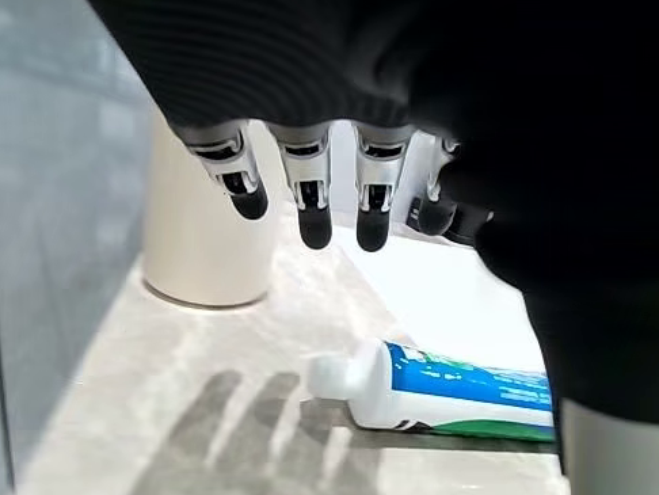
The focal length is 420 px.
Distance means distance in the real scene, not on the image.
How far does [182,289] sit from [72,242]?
35.3 centimetres

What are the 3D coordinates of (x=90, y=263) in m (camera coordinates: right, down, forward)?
(-0.306, 0.023, 0.563)

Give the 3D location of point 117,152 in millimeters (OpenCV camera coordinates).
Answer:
(-252, -111, 536)

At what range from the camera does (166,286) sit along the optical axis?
0.924ft

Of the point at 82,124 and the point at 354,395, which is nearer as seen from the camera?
the point at 354,395

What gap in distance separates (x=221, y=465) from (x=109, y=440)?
0.143ft

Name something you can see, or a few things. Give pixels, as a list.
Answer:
- cream-coloured cylindrical cup [197,232]
- blue-and-white toothpaste tube [438,393]
- grey marbled stone countertop [155,391]
- pale grey wall [33,201]

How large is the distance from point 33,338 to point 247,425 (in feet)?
1.72

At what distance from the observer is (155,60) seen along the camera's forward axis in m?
0.08

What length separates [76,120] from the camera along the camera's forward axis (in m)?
0.52

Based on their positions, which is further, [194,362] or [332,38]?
[194,362]

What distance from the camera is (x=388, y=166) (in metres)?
0.14

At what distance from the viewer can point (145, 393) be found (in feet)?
0.62

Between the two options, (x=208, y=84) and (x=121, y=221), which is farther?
(x=121, y=221)

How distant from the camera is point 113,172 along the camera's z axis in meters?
0.54

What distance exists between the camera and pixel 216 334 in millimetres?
252

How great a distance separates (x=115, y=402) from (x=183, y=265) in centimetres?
11.2

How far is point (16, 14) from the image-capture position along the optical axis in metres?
0.48
